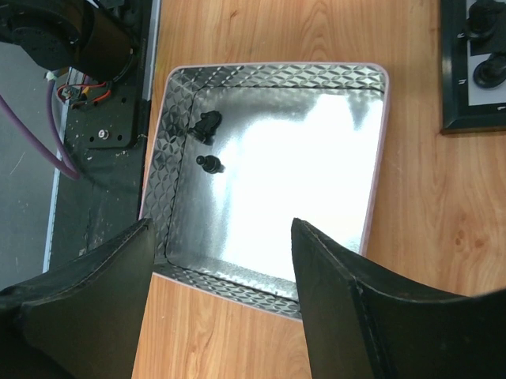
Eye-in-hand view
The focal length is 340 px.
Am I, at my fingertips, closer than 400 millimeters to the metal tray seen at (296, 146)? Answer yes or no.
yes
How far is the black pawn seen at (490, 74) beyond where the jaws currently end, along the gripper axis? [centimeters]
The black pawn seen at (490, 74) is 10.3 centimeters ahead.
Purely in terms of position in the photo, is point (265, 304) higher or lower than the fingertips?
In the photo, point (265, 304) appears lower than the fingertips.
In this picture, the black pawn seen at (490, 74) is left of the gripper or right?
Right, I think.
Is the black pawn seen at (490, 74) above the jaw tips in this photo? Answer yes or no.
Yes.
